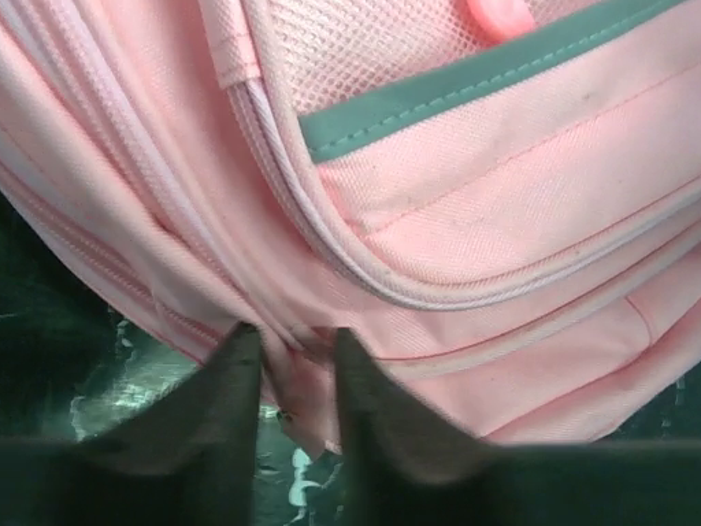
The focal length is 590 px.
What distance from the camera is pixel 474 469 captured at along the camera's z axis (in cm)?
4.2

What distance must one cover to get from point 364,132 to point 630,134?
8.6cm

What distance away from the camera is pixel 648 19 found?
16.2cm

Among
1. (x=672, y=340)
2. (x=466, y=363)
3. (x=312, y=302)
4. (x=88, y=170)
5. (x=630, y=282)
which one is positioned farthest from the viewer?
(x=672, y=340)

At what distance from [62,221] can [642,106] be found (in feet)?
0.505

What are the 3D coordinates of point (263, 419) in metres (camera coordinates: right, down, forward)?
(-0.035, 0.062, 0.230)

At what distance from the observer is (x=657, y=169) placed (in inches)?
6.78

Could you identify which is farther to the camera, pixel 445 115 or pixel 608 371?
pixel 608 371

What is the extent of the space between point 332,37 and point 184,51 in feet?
0.099

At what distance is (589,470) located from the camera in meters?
0.034

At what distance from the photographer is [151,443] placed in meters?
0.074

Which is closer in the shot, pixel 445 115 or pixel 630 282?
pixel 445 115

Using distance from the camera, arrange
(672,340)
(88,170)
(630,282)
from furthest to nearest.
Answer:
(672,340), (630,282), (88,170)

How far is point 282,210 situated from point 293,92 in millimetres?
23

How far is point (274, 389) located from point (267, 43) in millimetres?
78

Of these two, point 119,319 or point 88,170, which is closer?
point 88,170

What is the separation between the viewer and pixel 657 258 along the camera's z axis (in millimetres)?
196

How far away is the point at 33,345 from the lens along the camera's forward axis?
0.187 meters

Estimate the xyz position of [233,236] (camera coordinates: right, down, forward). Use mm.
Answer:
(-24, -6, 122)

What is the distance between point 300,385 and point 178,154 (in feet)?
0.200

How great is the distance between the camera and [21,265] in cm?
18.4

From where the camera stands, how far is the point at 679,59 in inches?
6.77

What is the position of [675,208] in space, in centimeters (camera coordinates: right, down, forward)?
(9.4, -1.6, 17.9)
